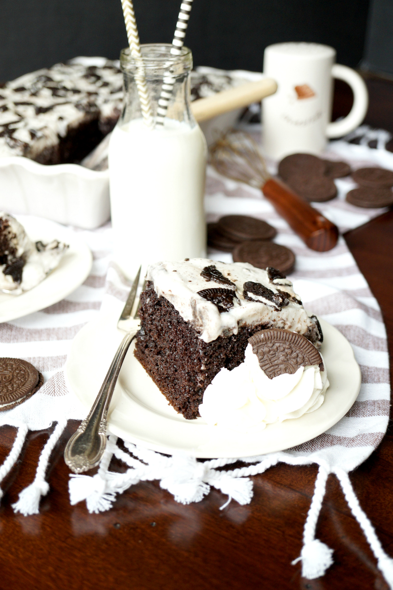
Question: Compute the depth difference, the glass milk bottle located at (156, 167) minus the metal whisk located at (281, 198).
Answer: Close to -13.9 cm.

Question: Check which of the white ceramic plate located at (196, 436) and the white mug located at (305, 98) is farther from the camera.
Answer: the white mug

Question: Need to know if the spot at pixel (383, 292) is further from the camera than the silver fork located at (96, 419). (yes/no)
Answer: Yes.

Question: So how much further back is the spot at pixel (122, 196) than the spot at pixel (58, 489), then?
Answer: The gap is 15.9 cm.

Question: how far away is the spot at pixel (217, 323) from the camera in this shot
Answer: Its depth is about 46.4 cm.

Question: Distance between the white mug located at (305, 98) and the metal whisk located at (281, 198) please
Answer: Best guess: 14.2 cm.

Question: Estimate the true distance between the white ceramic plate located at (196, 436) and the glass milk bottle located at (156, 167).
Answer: About 20.8 cm apart.

